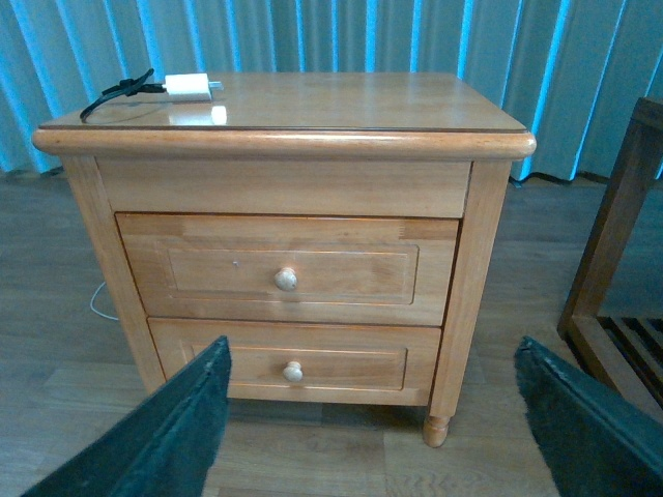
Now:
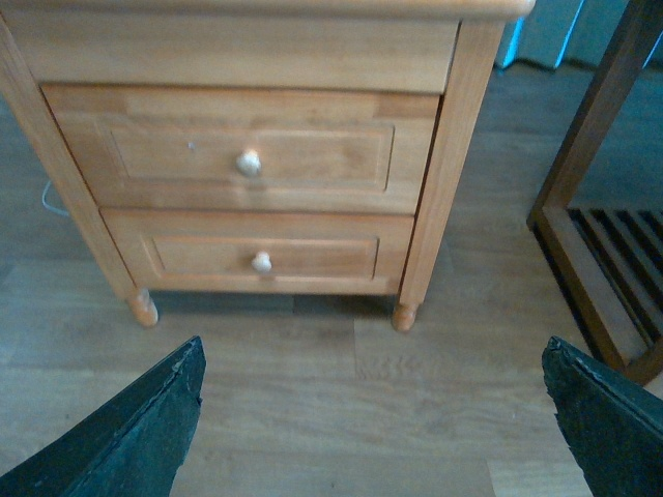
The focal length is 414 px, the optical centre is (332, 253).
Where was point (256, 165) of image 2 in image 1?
[292, 280]
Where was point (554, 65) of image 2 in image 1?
[569, 178]
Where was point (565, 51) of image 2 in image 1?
[577, 166]
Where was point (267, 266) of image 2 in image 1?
[298, 375]
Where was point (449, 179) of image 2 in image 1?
[472, 293]
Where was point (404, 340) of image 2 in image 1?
[437, 456]
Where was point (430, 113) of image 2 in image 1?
[451, 235]
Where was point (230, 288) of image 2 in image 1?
[261, 396]
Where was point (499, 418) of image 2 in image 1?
out of view
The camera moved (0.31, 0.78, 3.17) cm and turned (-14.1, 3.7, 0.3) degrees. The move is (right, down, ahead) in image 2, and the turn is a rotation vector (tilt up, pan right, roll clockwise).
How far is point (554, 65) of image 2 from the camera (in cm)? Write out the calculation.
Match in image 1: (569, 178)
Lens distortion: small
Corrected for the turn = (569, 178) rotated by (14.1, -3.7, -0.3) degrees = (551, 69)
Disparity in y = 69 - 65 = 4 px, too small to triangulate
Depth by eye ~ 147.1 cm
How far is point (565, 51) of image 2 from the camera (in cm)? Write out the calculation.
Match in image 1: (577, 166)
Lens distortion: small
Corrected for the turn = (577, 166) rotated by (14.1, -3.7, -0.3) degrees = (561, 56)
Disparity in y = 56 - 51 = 5 px, too small to triangulate
Depth by eye ~ 149.9 cm
